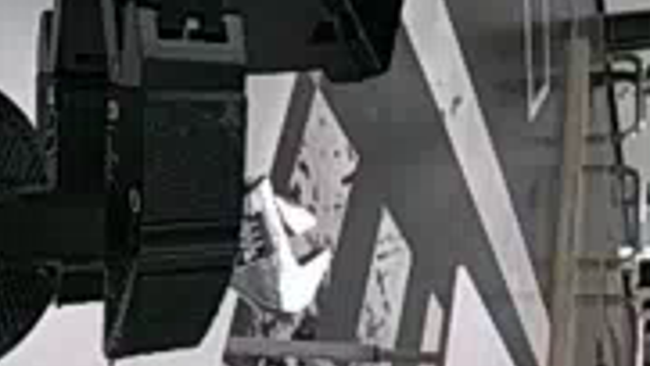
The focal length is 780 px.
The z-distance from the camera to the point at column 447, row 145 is 4.1 meters.
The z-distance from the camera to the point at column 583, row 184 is 7.9 meters.
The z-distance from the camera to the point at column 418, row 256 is 3.6 meters.
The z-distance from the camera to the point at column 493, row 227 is 5.0 meters.
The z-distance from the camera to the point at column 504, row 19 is 5.6 meters.
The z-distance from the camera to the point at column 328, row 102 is 2.7 meters.
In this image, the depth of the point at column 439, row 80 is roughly 4.0 meters.
